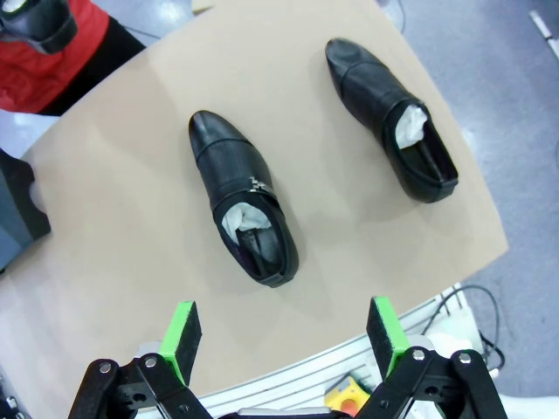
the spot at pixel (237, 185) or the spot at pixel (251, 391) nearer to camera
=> the spot at pixel (237, 185)
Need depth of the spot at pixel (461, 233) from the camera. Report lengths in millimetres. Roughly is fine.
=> 430 millimetres
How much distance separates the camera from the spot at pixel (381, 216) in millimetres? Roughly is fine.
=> 445 millimetres
